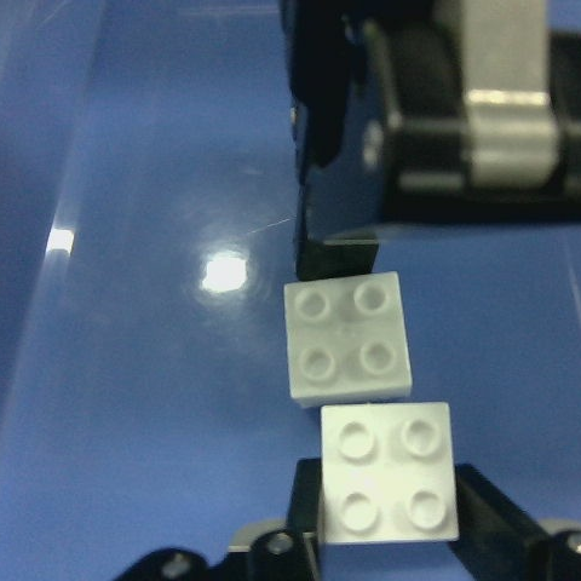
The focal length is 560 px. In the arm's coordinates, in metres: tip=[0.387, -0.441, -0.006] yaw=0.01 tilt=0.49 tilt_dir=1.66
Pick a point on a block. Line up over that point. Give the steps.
Block: at (386, 453)
Where the gripper would land: (388, 493)
Gap right in the image ≈ 0.000 m
Gap up in the image ≈ 0.008 m
Image right, in the arm's axes = (cos(yaw), sin(yaw)) = (cos(0.01), sin(0.01)) = (1.000, 0.010)
Image up, in the arm's axes = (-sin(yaw), cos(yaw)) = (-0.010, 1.000)
Move = gap right · image right + gap up · image up = 0.000 · (1.000, 0.010) + 0.008 · (-0.010, 1.000) = (0.000, 0.008) m
New position = tip + move = (0.387, -0.441) + (0.000, 0.008) = (0.387, -0.433) m
Length of the move = √(0.000² + 0.008²) = 0.008 m
Lined up already (within 0.02 m)? 0.008 < 0.02, so yes
